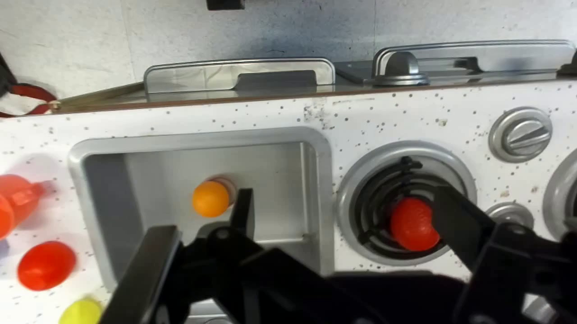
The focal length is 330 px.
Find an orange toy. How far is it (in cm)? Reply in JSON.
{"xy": [20, 192], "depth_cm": 33.5}
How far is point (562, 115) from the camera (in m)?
0.302
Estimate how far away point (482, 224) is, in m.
0.127
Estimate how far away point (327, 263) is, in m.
0.357
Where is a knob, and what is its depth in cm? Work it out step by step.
Location: (521, 129)
Endpoints: (520, 107), (520, 162)
Apparent size = 162 - 107 = 55 px
True size ≈ 5.2 cm
Depth = focal length * true size / apparent size = 330 * 5.2 / 55 = 31.2 cm
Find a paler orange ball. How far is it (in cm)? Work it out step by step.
Location: (211, 197)
Endpoints: (192, 199), (229, 199)
Apparent size = 229 - 192 = 37 px
True size ≈ 4.3 cm
Depth = focal length * true size / apparent size = 330 * 4.3 / 37 = 38.4 cm
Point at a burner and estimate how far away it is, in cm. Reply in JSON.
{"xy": [397, 183], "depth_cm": 31.5}
